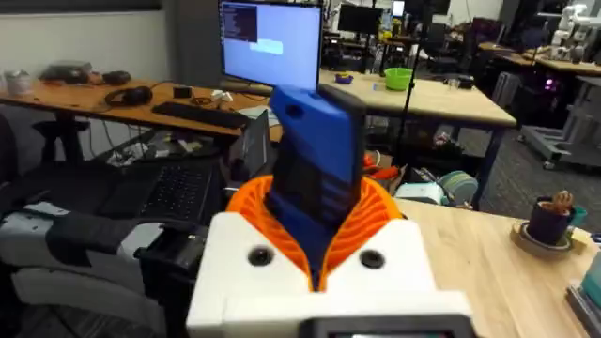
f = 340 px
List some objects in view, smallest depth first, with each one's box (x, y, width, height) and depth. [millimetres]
- black keyboard: [140, 163, 72, 59]; 852 mm
- computer monitor: [220, 1, 102, 89]; 1653 mm
- black keyboard: [152, 101, 98, 28]; 1773 mm
- black headphones: [104, 86, 49, 21]; 1826 mm
- green plastic basket: [385, 68, 27, 23]; 2683 mm
- computer monitor: [338, 5, 45, 30]; 5231 mm
- computer monitor: [471, 17, 33, 26]; 6432 mm

